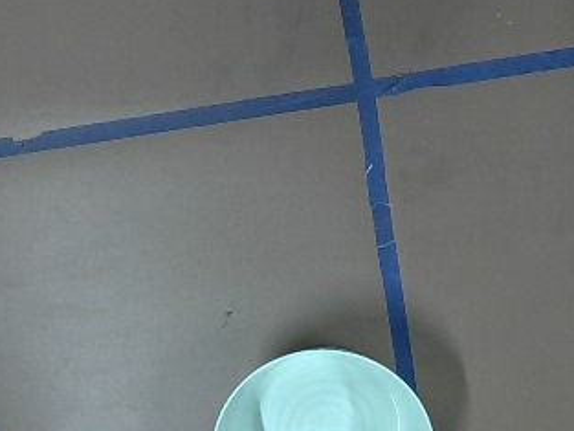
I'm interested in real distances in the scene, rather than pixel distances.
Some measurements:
* **point-to-point distance the point at <351, 167>–the point at <518, 354>:** 0.143 m
* **3D distance between the point at <433, 332> and the point at <10, 239>:** 0.241 m
* **the point at <351, 167> depth:** 0.469 m
* **camera depth of the point at <310, 230>:** 0.475 m
